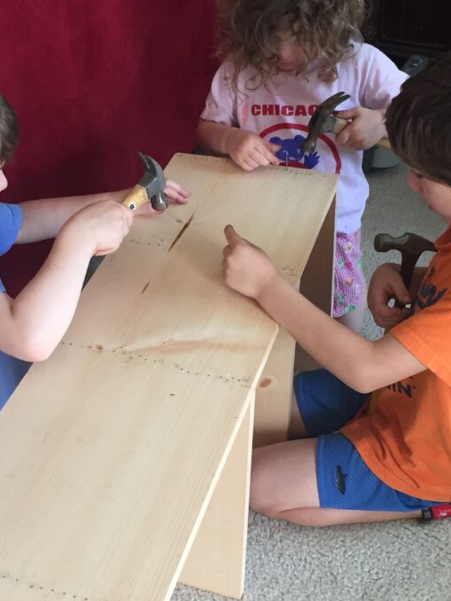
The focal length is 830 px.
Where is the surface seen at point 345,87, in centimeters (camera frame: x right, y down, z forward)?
(20, -36, 143)

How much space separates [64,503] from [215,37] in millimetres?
1515

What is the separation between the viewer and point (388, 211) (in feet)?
6.76

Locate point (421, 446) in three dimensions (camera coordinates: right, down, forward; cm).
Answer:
(28, 21, 118)

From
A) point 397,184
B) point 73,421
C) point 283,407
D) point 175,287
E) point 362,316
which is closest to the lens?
point 73,421

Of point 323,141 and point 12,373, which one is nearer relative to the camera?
point 12,373

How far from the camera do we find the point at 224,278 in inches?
42.4

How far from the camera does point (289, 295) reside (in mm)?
1033

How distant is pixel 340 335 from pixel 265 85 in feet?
1.87

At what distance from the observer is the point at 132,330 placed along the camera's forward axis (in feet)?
3.28

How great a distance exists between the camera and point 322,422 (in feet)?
4.60

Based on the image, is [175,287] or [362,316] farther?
[362,316]

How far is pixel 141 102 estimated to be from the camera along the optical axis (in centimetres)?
182

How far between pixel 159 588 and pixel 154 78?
4.46ft

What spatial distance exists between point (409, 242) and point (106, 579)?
735 mm

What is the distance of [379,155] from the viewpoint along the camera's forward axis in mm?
2213

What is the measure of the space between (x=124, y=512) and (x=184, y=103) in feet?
4.66

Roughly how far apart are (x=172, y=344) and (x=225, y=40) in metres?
0.62

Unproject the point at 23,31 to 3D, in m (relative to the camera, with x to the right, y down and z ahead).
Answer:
(-0.33, -0.44, 1.35)

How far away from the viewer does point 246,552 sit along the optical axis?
4.13ft

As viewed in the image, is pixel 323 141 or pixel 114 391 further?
pixel 323 141

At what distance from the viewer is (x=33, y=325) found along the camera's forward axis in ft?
2.90

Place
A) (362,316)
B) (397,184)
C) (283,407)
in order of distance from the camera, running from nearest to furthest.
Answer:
(283,407), (362,316), (397,184)
